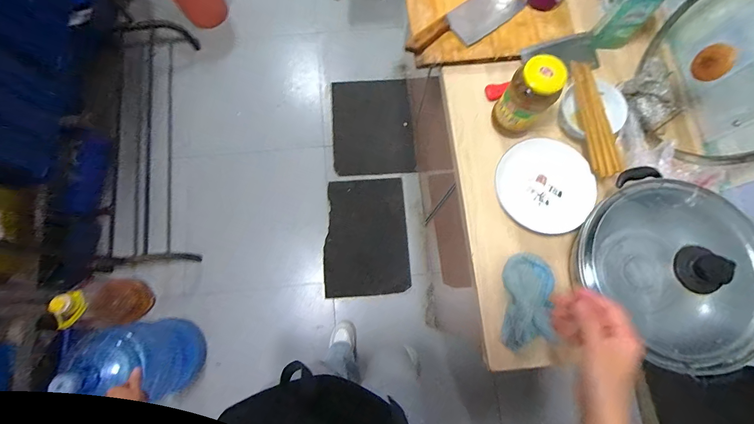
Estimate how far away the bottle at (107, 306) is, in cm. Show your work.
Opposite edges: (46, 311), (155, 295)
Actual span ≈ 38.0 cm
Span in the image = √((155 − 46)² + (311 − 295)²) = 110 px
Focal length ≈ 340 px
Depth = focal length × actual span / span in the image = 340 × 38.0 / 110 = 117.5 cm
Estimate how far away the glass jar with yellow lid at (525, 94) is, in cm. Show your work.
Opposite edges: (561, 60), (496, 127)
Actual span ≈ 17.8 cm
Span in the image = √((561 − 496)² + (127 − 60)²) = 93 px
Depth = focal length × actual span / span in the image = 340 × 17.8 / 93 = 65.1 cm
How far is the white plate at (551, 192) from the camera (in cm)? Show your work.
Opposite edges: (494, 185), (597, 185)
Actual span ≈ 20.5 cm
Span in the image = 597 − 494 = 103 px
Depth = focal length × actual span / span in the image = 340 × 20.5 / 103 = 67.7 cm
